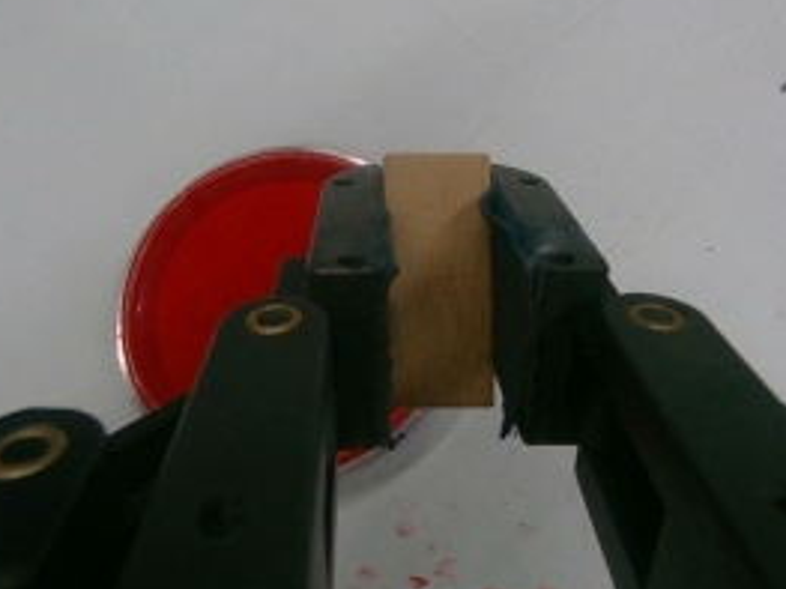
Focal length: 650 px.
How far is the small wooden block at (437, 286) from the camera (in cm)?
10.3
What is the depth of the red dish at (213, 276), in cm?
15.0
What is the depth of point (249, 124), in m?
0.177
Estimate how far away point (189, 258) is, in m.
0.156
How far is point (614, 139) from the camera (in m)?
0.171
